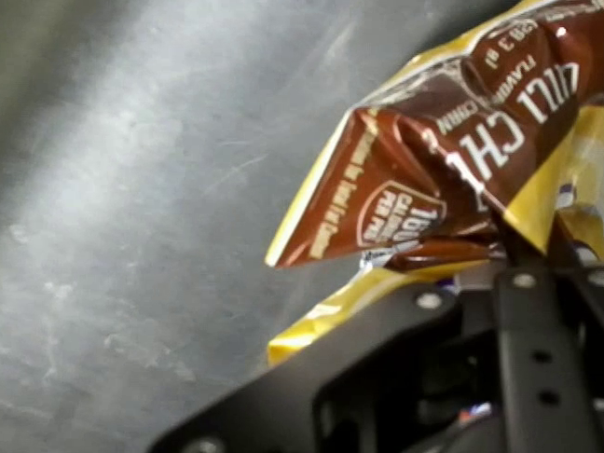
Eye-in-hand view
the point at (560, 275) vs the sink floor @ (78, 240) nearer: The point at (560, 275)
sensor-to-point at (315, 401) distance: 0.097 metres
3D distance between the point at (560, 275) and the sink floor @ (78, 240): 0.181 metres
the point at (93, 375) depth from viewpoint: 0.289 metres
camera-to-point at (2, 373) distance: 0.284 metres
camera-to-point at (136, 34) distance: 0.204 metres
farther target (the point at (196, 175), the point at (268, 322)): The point at (268, 322)
